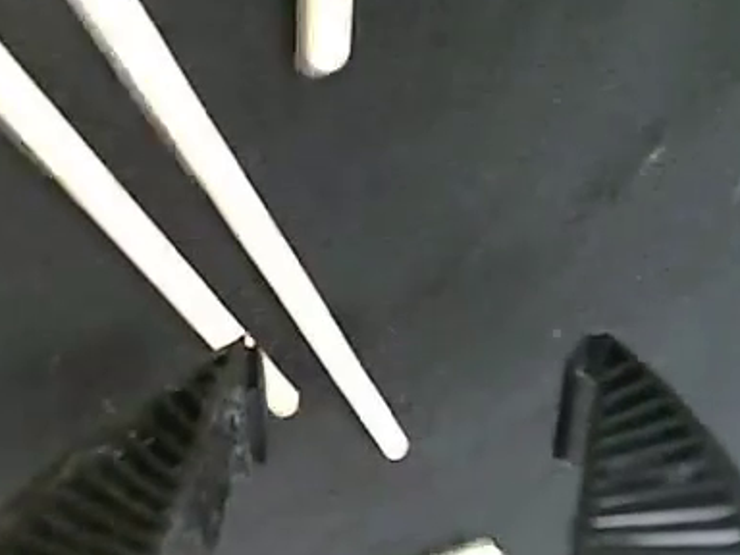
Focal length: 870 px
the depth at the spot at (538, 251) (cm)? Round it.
17
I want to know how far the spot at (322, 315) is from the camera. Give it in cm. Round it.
16
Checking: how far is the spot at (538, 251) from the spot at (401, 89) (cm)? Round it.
6
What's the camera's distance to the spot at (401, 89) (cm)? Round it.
13
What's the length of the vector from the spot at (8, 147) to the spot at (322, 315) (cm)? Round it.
7
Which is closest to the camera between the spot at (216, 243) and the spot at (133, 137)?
spot at (133, 137)
